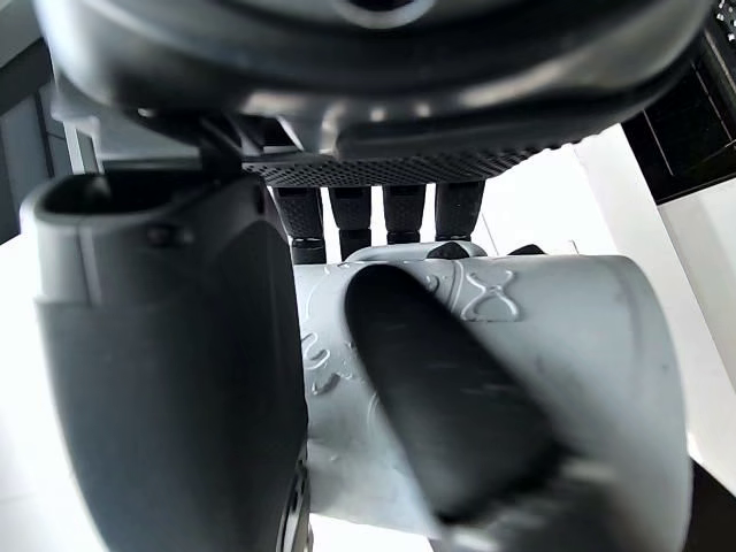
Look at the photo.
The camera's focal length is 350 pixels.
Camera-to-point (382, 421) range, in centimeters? 6.8
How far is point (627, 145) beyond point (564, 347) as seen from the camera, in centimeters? 22.2
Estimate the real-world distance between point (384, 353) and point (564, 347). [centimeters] 3.3
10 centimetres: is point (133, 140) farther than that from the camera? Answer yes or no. no
